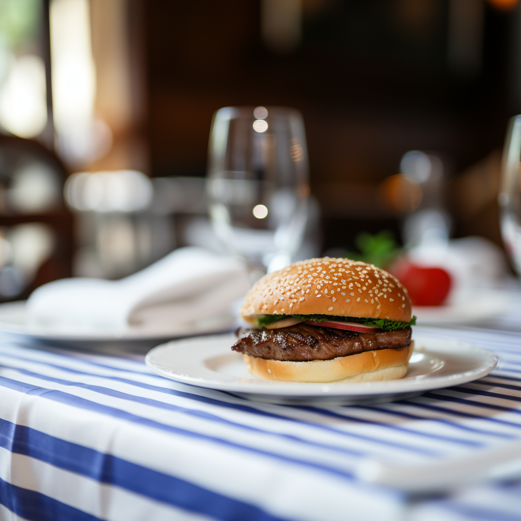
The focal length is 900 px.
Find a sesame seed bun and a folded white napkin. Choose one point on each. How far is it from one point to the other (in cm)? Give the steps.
Sesame seed bun: at (335, 367), depth ≈ 54.2 cm
Folded white napkin: at (145, 297), depth ≈ 68.4 cm
Difference across the image ≈ 13.8 cm
Depth difference = 68.4 - 54.2 = 14.2 cm
Straight-line distance = √(difference across the image² + depth difference²) = √(13.8² + 14.2²) = 19.8 cm
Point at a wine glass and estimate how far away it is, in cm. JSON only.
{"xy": [258, 183], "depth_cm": 74.0}
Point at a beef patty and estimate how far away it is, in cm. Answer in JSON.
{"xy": [316, 342], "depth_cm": 54.4}
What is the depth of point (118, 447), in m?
0.461
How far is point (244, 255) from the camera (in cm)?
73.7
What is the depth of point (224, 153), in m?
0.743
